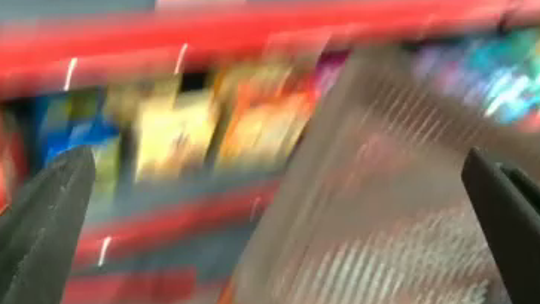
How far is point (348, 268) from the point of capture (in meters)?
0.511

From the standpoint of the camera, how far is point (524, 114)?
3.611 ft

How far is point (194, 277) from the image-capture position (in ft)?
3.700

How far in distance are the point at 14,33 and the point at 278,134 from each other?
0.447 metres

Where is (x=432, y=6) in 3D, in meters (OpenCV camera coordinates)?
(0.186, -0.167, 0.582)

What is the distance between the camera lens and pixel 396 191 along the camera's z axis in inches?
23.03

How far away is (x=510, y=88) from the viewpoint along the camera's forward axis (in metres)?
1.128

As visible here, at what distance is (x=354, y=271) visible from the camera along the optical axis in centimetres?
51.1

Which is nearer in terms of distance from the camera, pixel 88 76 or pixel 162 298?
pixel 88 76

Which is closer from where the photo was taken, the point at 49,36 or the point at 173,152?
the point at 49,36

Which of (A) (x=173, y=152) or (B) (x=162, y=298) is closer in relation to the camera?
(A) (x=173, y=152)

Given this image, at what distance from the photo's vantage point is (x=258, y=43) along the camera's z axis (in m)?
0.488

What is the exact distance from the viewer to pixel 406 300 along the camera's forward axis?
1.672ft

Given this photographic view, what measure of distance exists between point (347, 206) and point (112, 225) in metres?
0.382

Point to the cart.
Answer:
(399, 249)

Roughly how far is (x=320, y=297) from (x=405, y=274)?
0.104 meters

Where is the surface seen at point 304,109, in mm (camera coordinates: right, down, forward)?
(52, -65, 766)

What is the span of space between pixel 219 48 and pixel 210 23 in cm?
2.4
